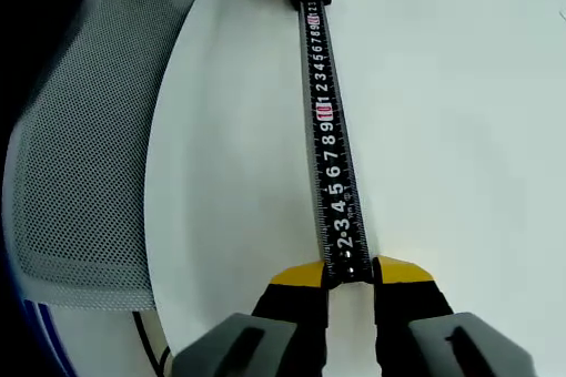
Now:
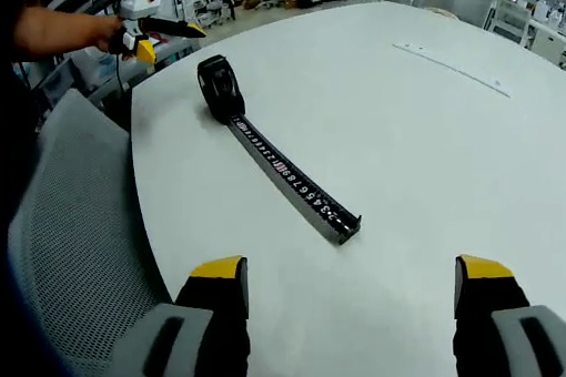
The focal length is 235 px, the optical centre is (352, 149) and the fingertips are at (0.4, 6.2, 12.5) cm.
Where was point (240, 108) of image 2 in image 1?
out of view
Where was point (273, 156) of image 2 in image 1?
[325, 88]
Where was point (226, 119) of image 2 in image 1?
[298, 3]
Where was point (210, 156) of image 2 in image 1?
[263, 47]
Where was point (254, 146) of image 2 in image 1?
[309, 58]
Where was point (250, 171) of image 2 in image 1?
[291, 83]
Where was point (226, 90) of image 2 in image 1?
out of view
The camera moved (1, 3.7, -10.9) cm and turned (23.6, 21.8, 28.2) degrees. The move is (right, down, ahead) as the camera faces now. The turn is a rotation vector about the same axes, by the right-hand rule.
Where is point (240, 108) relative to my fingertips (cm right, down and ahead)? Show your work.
Match in image 1: out of view, so can't triangulate
Depth ≈ 29.8 cm
Right of the camera ≈ -15.7 cm
Down from the camera ≈ -5.8 cm
From the fingertips = (right, down, depth) − fingertips = (-15.7, -5.8, 29.8) − (0.4, 6.2, 12.5) = (-16.1, -12.0, 17.3) cm
Between the fingers? no
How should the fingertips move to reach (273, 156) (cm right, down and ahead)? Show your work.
Match in image 1: (325, 88)
Lens distortion: small
Corrected for the turn = (325, 88) rotated by (-23.6, -21.8, -28.2) degrees = (223, 229)
Parallax in y = 229 − 156 = 73 px
Pixels from centre = 229 − 149 = 80 px
Depth = (focal length × move down − pixels from centre × move ahead) ÷ parallax = (235 × 3.7 − 80 × (-10.9)) ÷ 73 = (869.5 − (-872)) ÷ 73 = 1741.5 ÷ 73 = 23.9 cm
Right of the camera ≈ -8.3 cm
Down from the camera ≈ 0.8 cm
From the fingertips = (right, down, depth) − fingertips = (-8.3, 0.8, 23.9) − (0.4, 6.2, 12.5) = (-8.7, -5.4, 11.4) cm
Between the fingers? no
